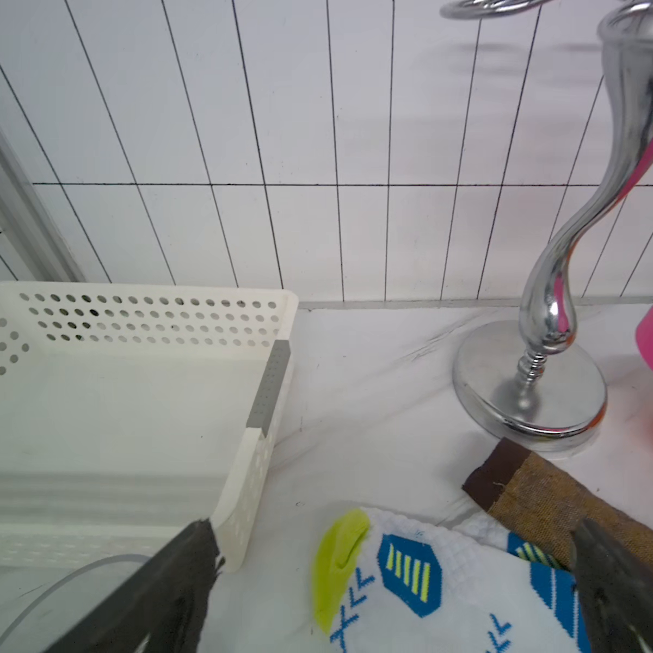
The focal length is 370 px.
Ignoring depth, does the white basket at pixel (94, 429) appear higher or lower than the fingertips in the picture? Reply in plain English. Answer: In the picture, the white basket at pixel (94, 429) appears higher than the fingertips.
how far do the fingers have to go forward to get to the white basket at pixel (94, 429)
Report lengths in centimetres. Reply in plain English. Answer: The fingertips would draw even with the white basket at pixel (94, 429) after a forward move of 18.8 centimetres.
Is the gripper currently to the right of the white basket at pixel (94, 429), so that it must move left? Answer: yes
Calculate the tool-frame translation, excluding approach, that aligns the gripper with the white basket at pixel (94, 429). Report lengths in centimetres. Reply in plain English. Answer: The alignment correction needed for the white basket at pixel (94, 429) in the gripper frame is 25.1 centimetres to the left and 13.3 centimetres down.
